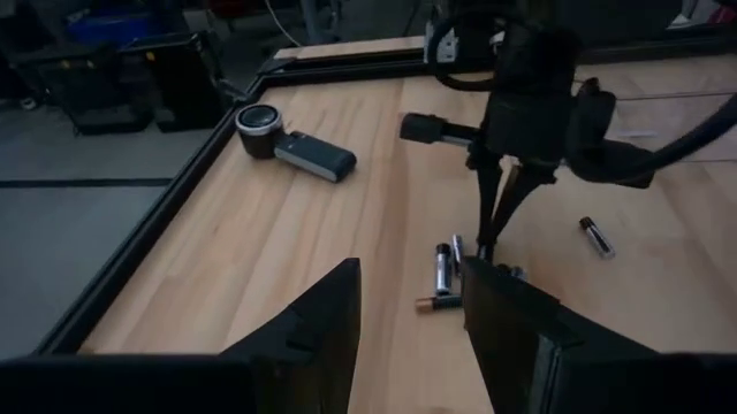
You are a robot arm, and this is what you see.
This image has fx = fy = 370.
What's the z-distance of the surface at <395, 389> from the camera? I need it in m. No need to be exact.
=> 0.26 m
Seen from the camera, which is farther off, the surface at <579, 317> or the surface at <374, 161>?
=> the surface at <374, 161>
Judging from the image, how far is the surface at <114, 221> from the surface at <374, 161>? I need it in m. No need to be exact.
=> 1.82 m
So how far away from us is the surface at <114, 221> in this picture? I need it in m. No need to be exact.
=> 1.79 m
